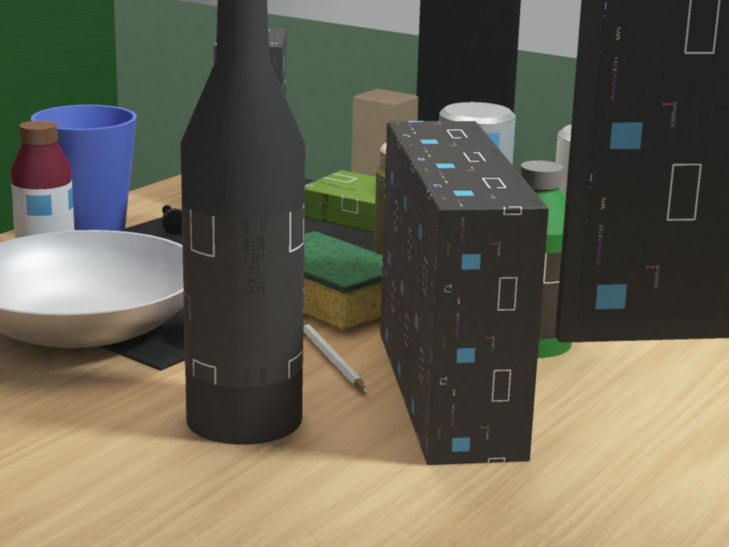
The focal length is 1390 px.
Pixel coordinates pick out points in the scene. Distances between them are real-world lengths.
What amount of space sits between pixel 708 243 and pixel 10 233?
747mm

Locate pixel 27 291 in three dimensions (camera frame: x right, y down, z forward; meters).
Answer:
(-0.262, 0.014, 1.077)

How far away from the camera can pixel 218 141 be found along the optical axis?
81.4cm

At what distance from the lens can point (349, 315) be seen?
41.27 inches

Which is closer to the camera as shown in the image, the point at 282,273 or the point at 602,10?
the point at 602,10

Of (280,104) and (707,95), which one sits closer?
(707,95)

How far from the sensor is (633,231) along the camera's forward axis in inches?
26.72

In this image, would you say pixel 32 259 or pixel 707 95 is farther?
pixel 32 259

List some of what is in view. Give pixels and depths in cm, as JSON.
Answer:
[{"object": "cup", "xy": [96, 161], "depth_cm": 118.9}, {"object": "bottle", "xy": [41, 182], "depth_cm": 112.9}]

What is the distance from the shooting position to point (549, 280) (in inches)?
39.21

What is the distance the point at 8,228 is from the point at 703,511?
2519mm

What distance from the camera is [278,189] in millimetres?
827

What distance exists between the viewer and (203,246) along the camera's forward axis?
838mm

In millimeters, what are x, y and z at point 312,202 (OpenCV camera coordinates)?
(-48, -66, 1297)

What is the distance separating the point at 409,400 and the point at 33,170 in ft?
1.317

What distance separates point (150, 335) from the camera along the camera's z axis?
1031 mm

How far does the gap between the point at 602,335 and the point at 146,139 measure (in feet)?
12.723

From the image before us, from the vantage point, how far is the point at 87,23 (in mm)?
3183
